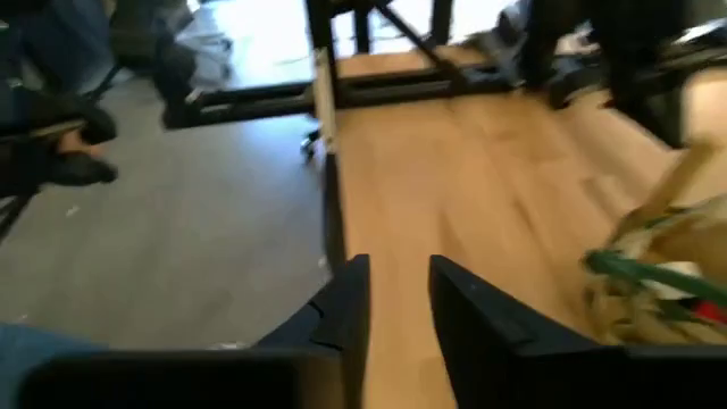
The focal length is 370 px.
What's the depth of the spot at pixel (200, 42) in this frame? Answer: About 2.58 m
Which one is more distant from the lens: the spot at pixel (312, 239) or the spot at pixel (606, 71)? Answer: The spot at pixel (312, 239)
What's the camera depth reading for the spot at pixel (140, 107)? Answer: About 2.09 m
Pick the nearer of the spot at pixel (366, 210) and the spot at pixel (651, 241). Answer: The spot at pixel (651, 241)
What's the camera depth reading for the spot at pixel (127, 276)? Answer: About 1.33 m
